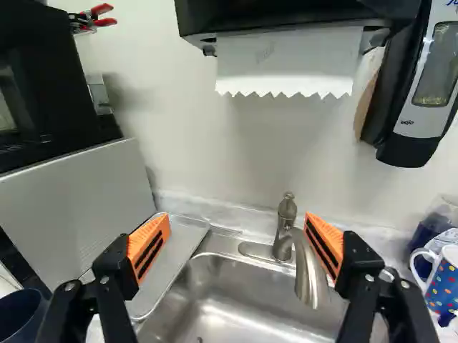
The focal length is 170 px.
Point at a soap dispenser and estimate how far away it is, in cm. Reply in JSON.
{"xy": [416, 107], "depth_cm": 29.0}
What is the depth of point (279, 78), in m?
0.254
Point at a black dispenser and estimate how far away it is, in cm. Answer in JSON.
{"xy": [286, 14], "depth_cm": 20.0}
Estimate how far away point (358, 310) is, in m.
0.087
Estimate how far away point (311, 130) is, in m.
0.444
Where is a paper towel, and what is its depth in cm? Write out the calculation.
Pixel: (286, 60)
Edges: (217, 62), (356, 62)
Apparent size = 356 - 217 = 139 px
Physical size ≈ 19.7 cm
Distance = focal length · physical size / apparent size = 170 · 19.7 / 139 = 24.1 cm
